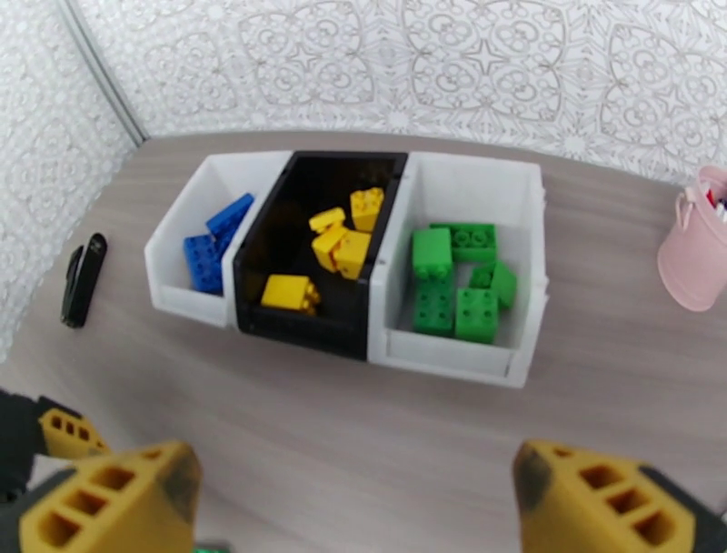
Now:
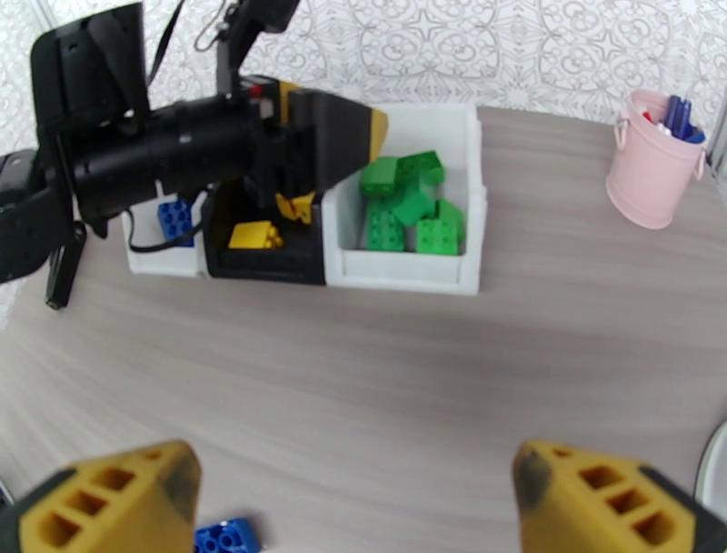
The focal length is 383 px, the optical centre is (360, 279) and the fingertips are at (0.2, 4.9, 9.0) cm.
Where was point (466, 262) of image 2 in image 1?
[518, 356]
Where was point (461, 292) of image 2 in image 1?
[507, 384]
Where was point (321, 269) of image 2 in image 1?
[363, 347]
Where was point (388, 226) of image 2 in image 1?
[439, 299]
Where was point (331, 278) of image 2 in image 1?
[373, 357]
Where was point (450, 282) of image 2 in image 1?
[498, 374]
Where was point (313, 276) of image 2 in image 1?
[353, 350]
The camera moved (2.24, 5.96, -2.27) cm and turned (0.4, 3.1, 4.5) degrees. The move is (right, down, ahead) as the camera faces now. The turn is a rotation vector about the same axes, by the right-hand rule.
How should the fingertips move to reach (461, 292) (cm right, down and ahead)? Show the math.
In image 1: (507, 384)
Lens distortion: too large to triangulate
Depth by eye ≈ 28.0 cm
Right of the camera ≈ 7.6 cm
Down from the camera ≈ 1.0 cm
Offset = (right, down, depth) − fingertips = (7.6, 1.0, 28.0) − (0.2, 4.9, 9.0) = (7.4, -3.9, 19.0) cm
Between the fingers? no
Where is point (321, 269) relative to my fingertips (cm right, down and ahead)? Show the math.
In image 1: (363, 347)
Lens distortion: small
Without the rotation = (363, 347) rotated by (-0.4, -3.1, -4.5) degrees = (348, 350)
Shift in y = 350 − 269 = 81 px
Pixels from centre = 350 − 279 = 71 px
Depth = (focal length × move down − pixels from centre × move ahead) / shift = (383 × 5.96 − 71 × (-2.27)) / 81 = (2282.68 − (-161.17)) / 81 = 2443.85 / 81 = 30.2 cm
Right of the camera = (x − centre x) × depth / focal length = (321 − 360) × 30.2 / 383 = -3.1 cm
Down from the camera = (y − centre y) × depth / focal length = (269 − 279) × 30.2 / 383 = -0.8 cm
Offset = (right, down, depth) − fingertips = (-3.1, -0.8, 30.2) − (0.2, 4.9, 9.0) = (-3.3, -5.7, 21.2) cm
Between the fingers? no
